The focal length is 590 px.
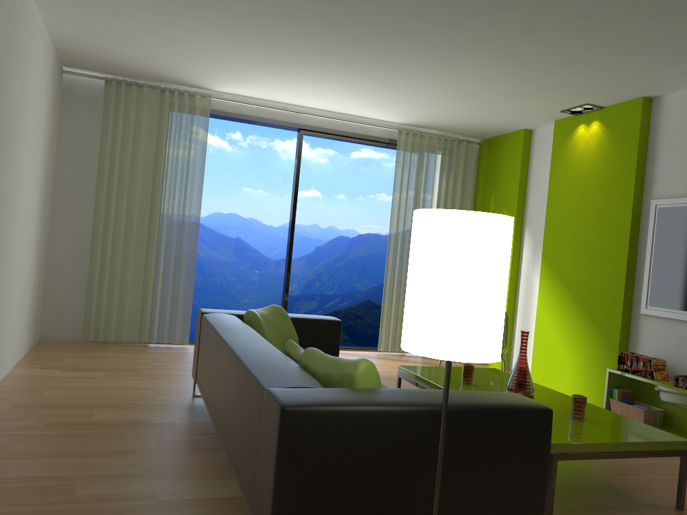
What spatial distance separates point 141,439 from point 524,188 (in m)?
4.80

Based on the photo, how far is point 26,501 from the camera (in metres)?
2.37

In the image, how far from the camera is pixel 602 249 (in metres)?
5.23

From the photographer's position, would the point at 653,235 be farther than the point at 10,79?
Yes

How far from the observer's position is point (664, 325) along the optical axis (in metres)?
4.67

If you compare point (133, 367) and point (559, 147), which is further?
point (559, 147)

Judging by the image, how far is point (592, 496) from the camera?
299 centimetres

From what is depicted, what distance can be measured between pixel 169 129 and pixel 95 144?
0.73 meters

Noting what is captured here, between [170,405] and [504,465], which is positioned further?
[170,405]

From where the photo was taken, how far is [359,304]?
12916mm

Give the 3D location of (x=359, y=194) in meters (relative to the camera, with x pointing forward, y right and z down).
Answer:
(12.92, 0.34, -1.36)

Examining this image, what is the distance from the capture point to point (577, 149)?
5636mm

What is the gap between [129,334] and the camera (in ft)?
19.4

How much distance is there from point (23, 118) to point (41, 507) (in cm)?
281

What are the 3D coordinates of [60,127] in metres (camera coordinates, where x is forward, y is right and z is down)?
(5.76, -2.74, -1.26)

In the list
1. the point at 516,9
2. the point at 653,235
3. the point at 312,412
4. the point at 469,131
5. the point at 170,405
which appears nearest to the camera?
the point at 312,412

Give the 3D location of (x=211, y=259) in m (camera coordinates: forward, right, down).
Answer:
(12.38, -2.74, 0.03)

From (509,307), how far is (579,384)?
1321 millimetres

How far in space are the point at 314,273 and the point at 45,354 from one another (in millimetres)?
8050

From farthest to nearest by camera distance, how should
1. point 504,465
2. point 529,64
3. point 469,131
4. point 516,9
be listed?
point 469,131, point 529,64, point 516,9, point 504,465

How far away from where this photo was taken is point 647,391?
472cm

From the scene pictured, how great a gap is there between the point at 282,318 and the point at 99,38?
2.75m

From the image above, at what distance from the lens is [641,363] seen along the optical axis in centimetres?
456
